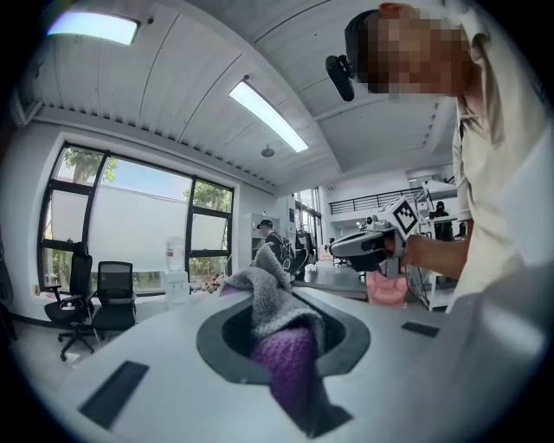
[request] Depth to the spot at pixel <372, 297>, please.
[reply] Depth: 1.513 meters.
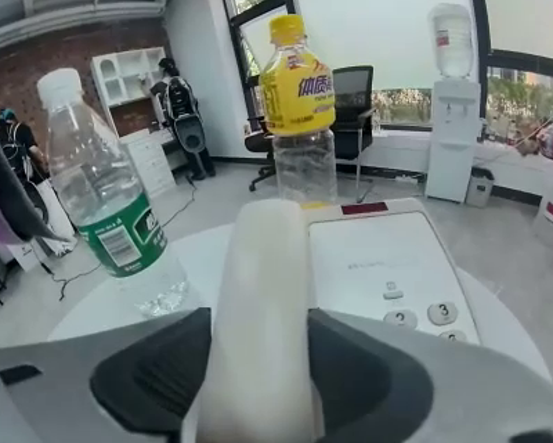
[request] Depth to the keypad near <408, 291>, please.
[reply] Depth: 0.119 meters.
